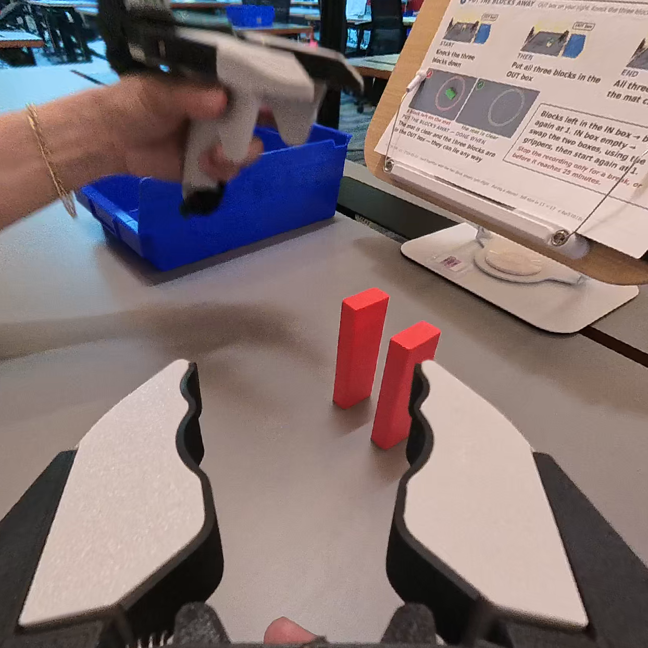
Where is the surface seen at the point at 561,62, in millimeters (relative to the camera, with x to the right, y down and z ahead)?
(182, -195, 371)

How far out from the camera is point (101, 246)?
52.3 cm

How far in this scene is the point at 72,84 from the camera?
133.6 cm

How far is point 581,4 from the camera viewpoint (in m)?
0.37

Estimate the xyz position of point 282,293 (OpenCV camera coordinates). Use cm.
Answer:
(-4.6, -2.6, 45.3)

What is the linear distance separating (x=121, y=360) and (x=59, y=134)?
0.17 meters

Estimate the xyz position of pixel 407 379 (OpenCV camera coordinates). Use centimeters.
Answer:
(4.9, 3.6, 25.2)

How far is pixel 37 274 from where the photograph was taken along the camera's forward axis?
1.512 ft

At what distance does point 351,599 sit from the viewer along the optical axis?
20.2cm

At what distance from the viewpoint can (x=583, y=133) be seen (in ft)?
1.15

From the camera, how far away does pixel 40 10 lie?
4886mm

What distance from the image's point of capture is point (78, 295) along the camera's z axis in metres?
0.43

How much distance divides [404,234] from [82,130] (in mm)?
389

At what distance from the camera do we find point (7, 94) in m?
1.17
